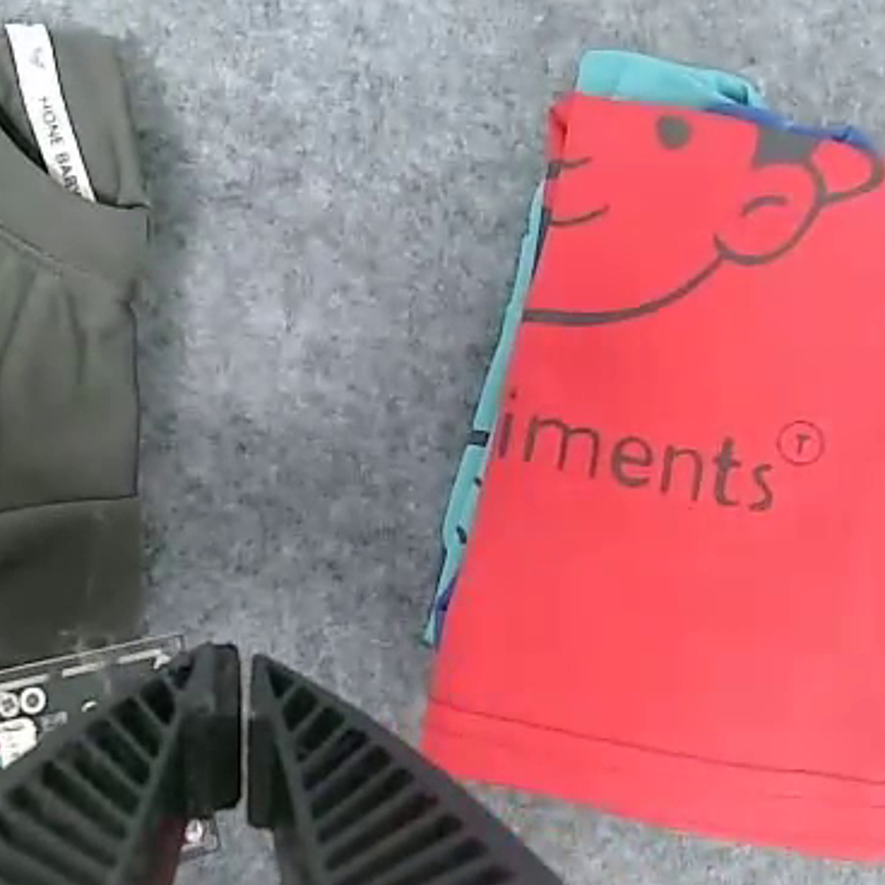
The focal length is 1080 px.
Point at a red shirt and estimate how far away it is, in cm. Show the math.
Location: (782, 426)
Edges: (703, 829), (848, 147)
Size in pixels = √((848 - 703)² + (829 - 147)²) = 697 px
Real size ≈ 16.9 cm
Distance from the camera = focal length · real size / size in pixels = 1080 · 16.9 / 697 = 26.2 cm
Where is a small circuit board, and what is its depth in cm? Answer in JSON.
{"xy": [22, 703], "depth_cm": 17.4}
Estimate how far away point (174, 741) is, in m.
0.118
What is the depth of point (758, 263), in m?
0.267
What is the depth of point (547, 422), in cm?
26.6
